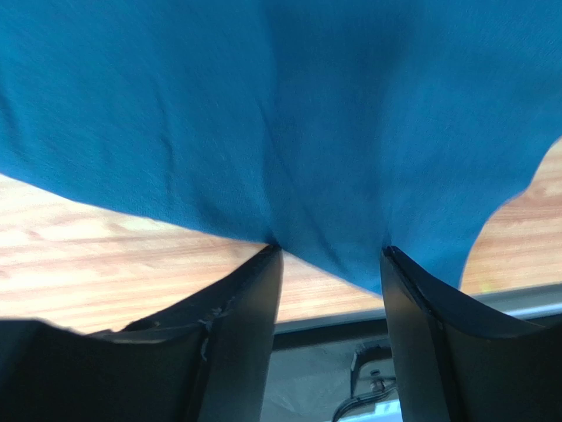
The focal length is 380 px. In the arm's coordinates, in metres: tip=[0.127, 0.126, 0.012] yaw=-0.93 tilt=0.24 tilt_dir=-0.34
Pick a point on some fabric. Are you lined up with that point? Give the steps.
Fabric: at (330, 128)
Spot straight below the gripper: (325, 243)
Error right in the image ≈ 0.003 m
Error up in the image ≈ 0.053 m
Image right, in the arm's axes = (cos(yaw), sin(yaw)) = (cos(-0.93), sin(-0.93)) = (0.598, -0.802)
Image up, in the arm's axes = (-sin(yaw), cos(yaw)) = (0.802, 0.598)
Move = error right × image right + error up × image up = 0.003 × (0.598, -0.802) + 0.053 × (0.802, 0.598) = (0.044, 0.029) m
Goal = tip + move = (0.127, 0.126) + (0.044, 0.029) = (0.171, 0.155) m
Distance to move = √(0.044² + 0.029²) = 0.053 m
Lined up (within 0.02 m)? 0.053 ≥ 0.02, so no
